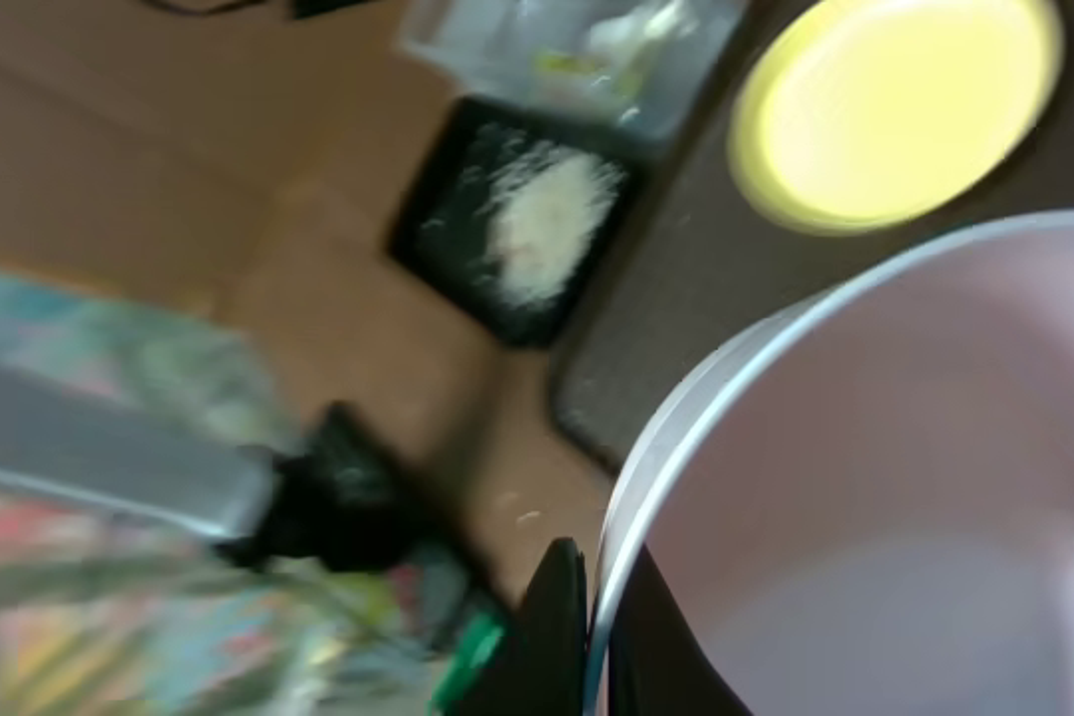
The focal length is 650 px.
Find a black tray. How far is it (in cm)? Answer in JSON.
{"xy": [438, 245], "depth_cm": 66.9}
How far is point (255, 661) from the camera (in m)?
1.29
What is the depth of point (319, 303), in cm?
81.0
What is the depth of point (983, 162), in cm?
36.2
